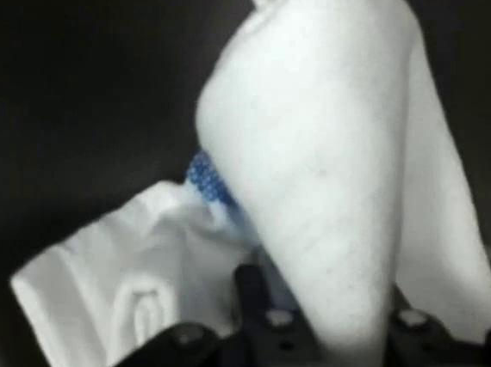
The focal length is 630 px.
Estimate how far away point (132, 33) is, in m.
0.145
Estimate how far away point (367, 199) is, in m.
0.132
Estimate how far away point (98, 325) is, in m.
0.168
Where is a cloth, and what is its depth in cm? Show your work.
Position in the image: (328, 147)
Edge pixels: (259, 234), (445, 124)
Apparent size = √((445 − 259)² + (234 − 124)²) = 216 px
True size ≈ 5.0 cm
Distance = focal length × true size / apparent size = 630 × 5.0 / 216 = 14.6 cm
